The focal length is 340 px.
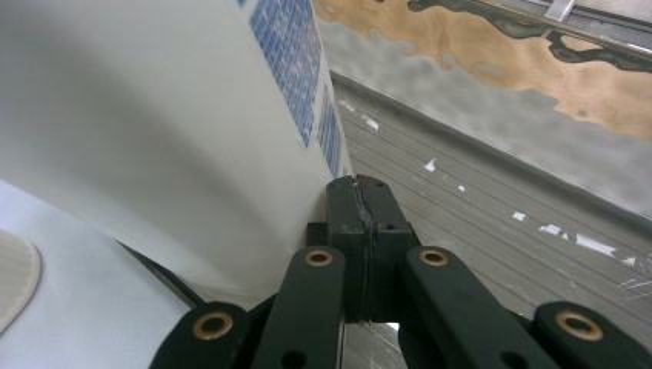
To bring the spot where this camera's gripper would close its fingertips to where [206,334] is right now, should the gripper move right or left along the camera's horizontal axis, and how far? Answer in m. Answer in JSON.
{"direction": "left", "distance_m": 0.028}

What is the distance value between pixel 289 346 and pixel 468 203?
146 millimetres

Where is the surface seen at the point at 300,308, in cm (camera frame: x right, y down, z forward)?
(-0.4, 2.1, 5.7)

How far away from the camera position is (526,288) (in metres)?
0.15

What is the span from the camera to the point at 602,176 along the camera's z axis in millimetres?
159

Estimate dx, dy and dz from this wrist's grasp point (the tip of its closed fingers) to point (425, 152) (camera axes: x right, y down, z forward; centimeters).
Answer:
(4.7, -2.4, 7.6)

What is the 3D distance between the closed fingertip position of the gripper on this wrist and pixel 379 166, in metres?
0.08

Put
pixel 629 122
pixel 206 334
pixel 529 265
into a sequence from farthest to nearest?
1. pixel 529 265
2. pixel 629 122
3. pixel 206 334

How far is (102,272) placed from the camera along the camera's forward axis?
0.17 m

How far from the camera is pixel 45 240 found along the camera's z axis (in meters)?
0.18

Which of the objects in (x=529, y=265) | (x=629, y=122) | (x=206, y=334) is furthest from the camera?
(x=529, y=265)

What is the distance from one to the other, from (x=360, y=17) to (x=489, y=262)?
141 millimetres

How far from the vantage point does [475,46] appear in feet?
0.49

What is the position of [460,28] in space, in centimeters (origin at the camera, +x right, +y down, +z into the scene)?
(6.0, -6.9, 14.8)

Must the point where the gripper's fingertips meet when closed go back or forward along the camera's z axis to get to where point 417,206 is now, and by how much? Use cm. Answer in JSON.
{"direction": "forward", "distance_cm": 6.0}

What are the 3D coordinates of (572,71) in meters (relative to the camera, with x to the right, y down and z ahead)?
(0.099, -0.045, 0.133)

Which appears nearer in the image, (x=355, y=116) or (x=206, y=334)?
(x=206, y=334)

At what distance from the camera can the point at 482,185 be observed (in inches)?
6.94

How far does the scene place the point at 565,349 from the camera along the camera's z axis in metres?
0.05

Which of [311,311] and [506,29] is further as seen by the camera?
[506,29]

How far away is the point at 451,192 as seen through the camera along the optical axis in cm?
17.6

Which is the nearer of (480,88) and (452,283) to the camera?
(452,283)

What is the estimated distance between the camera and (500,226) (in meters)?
0.17

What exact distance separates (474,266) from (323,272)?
116mm

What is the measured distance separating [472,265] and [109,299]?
17.4 cm

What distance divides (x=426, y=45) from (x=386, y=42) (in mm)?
24

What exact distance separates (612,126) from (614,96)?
0.01 meters
